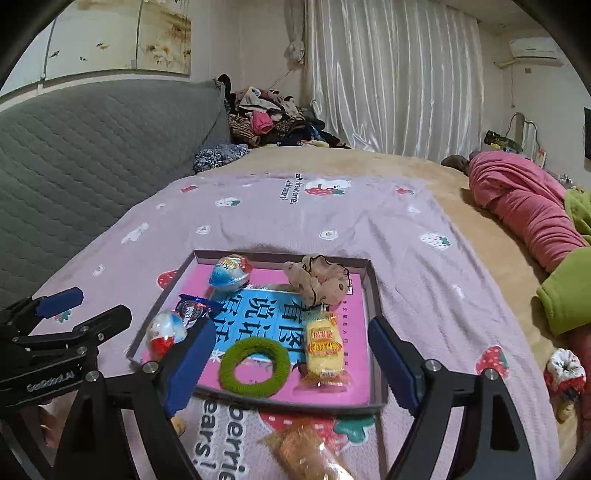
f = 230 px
Can you tell me which is farther away, the blue cookie packet at [194, 308] or the yellow cake packet at [324, 345]? Answer in JSON.
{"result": "blue cookie packet"}
The brown scrunchie at [319, 280] and point [354, 204]: which one is nearer to the camera? Answer in JSON.
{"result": "brown scrunchie at [319, 280]"}
I'd like to know the distance between point [141, 152] and the yellow cake packet at [324, 345]. Report lengths in inches. Answer in JSON.
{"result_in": 38.5}
Estimate the distance from the camera to the red-white chocolate egg at [164, 334]. Report lengths in inches. Answer in JSON.
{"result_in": 8.1}
Find the depth of the shallow box tray at [373, 295]. Report lengths in inches. Answer in JSON.
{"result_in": 11.8}
distance camera the blue egg at [229, 275]
Report lengths in inches. Answer in JSON.
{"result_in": 12.3}
Say how far point [353, 378] is from the shallow box tray at [373, 295]. Report lengths in inches. Answer in JSON.
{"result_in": 4.9}
How far apart, point to point, are the brown scrunchie at [319, 280] and the red-white chocolate egg at [164, 334] (inches)? Answer in JSON.
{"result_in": 7.9}
